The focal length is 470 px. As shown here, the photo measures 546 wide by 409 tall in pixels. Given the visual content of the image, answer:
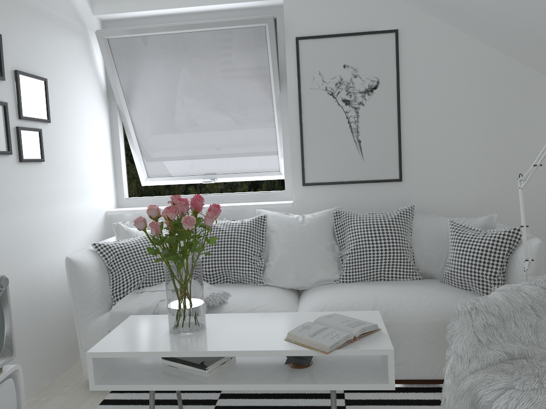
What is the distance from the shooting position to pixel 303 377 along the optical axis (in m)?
1.87

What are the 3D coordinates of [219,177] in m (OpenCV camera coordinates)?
(-0.46, -0.24, 4.08)

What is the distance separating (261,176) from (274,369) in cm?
229

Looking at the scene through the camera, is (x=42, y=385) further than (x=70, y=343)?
No

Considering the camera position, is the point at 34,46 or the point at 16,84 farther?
the point at 34,46

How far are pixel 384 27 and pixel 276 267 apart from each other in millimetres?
1851

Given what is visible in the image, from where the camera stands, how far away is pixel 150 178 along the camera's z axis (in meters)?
4.15

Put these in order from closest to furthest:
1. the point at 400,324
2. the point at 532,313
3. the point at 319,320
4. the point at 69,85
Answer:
the point at 532,313, the point at 319,320, the point at 400,324, the point at 69,85

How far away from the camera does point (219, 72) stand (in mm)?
3563

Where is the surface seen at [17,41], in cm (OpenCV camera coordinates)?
(-142, -90, 262)

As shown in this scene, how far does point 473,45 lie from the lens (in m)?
3.29

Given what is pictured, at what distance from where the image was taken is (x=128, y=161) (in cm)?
814

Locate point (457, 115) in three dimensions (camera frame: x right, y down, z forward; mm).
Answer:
(1305, -629, 3350)

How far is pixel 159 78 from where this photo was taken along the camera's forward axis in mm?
3617

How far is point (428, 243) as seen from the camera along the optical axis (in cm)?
295

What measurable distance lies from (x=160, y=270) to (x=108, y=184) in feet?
3.43

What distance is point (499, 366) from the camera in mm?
1655

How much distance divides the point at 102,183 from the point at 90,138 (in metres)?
0.35

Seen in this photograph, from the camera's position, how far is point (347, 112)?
341 centimetres

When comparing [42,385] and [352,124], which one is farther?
[352,124]

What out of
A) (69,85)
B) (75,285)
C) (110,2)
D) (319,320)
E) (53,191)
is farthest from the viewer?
(110,2)

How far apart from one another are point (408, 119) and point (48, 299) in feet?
8.70

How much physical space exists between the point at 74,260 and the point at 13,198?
17.9 inches
